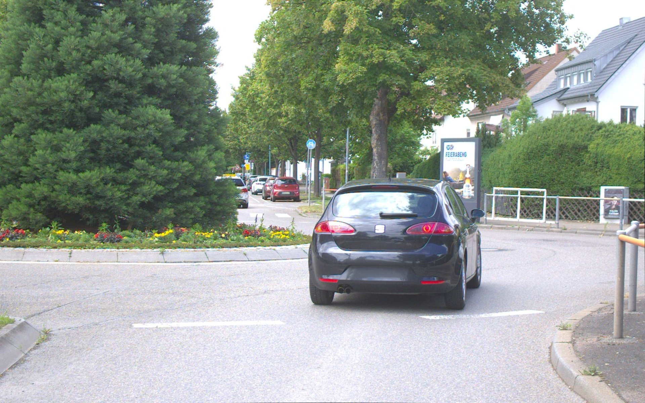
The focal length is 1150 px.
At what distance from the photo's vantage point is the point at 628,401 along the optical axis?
744cm

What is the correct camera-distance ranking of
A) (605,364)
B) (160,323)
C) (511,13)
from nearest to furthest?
(605,364) < (160,323) < (511,13)

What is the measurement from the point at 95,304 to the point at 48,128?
10.3m

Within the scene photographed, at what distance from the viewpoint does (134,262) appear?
1904cm

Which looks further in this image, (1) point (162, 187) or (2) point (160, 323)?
(1) point (162, 187)

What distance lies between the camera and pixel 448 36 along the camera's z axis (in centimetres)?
4529

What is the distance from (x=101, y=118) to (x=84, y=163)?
1.24 metres

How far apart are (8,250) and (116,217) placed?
11.1ft

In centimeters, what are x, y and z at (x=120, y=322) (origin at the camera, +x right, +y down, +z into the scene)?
(-199, 124, 1145)

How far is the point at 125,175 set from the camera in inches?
865

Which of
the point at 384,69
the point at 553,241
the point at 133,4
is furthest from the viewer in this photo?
the point at 384,69

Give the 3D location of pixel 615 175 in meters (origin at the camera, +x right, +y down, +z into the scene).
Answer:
(9.05, -0.68, 35.30)

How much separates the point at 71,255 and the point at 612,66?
59.7 metres

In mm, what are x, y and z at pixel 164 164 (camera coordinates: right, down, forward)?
(-3038, -648, 22471)

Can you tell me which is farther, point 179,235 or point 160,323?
point 179,235

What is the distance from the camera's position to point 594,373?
8.28 meters

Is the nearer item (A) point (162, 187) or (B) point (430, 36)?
(A) point (162, 187)

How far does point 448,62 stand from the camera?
43.0 meters

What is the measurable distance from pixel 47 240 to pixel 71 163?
1938 millimetres

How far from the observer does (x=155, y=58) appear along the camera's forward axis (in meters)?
22.7

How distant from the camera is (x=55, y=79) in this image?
2241 cm

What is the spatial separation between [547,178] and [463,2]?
370 inches

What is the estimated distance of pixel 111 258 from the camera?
62.5ft
